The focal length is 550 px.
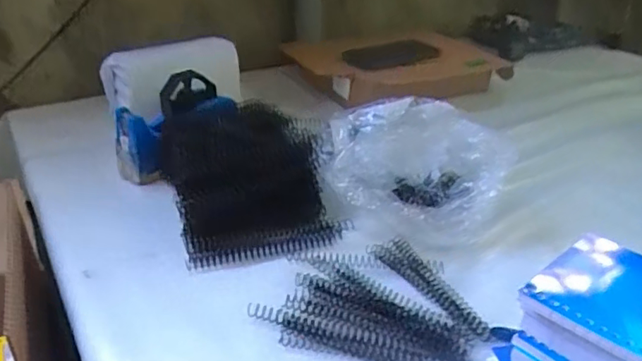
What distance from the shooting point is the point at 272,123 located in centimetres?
68.6

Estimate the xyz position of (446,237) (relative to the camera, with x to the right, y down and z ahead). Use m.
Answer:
(0.133, 0.061, 0.583)

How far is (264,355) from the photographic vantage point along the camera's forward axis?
0.453m

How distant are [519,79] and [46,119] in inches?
33.40

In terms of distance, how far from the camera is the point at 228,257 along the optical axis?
1.832 feet

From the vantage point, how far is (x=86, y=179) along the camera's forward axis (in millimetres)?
716

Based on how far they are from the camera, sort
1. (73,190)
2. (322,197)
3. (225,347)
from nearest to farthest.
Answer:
1. (225,347)
2. (322,197)
3. (73,190)

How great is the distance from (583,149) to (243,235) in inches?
21.33

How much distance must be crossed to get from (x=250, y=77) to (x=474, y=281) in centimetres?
65.1

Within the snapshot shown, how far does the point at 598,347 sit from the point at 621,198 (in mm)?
566

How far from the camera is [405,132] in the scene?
0.604 meters

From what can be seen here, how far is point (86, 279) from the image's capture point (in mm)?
523

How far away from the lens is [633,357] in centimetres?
25.5

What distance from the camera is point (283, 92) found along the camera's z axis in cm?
102.2

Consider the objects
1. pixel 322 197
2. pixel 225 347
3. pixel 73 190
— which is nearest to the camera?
pixel 225 347

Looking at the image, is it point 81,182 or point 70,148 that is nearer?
point 81,182

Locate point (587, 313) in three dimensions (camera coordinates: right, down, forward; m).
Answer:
(0.131, 0.066, 0.270)

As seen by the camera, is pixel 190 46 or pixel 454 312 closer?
pixel 454 312

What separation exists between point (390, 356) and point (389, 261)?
120mm

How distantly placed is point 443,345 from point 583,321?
20.0 centimetres

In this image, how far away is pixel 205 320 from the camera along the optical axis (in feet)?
1.599

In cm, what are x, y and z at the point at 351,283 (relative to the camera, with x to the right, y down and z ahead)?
(2.9, 9.8, 52.1)
